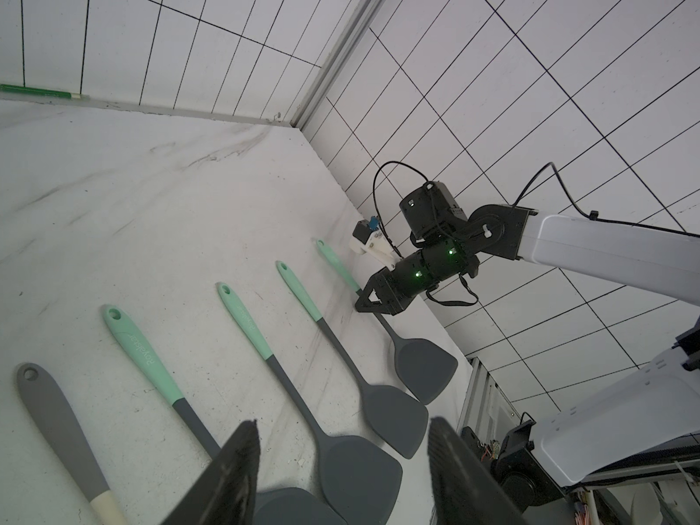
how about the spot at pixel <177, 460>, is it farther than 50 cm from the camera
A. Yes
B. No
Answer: B
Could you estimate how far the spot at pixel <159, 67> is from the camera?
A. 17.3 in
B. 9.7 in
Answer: A
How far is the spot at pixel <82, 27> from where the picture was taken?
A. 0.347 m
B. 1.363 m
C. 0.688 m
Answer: A
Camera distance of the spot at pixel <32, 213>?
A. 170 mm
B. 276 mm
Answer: B
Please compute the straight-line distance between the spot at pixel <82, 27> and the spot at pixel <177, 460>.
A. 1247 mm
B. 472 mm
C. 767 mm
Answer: B
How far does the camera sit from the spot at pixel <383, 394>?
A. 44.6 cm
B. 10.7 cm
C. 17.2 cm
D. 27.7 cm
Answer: A
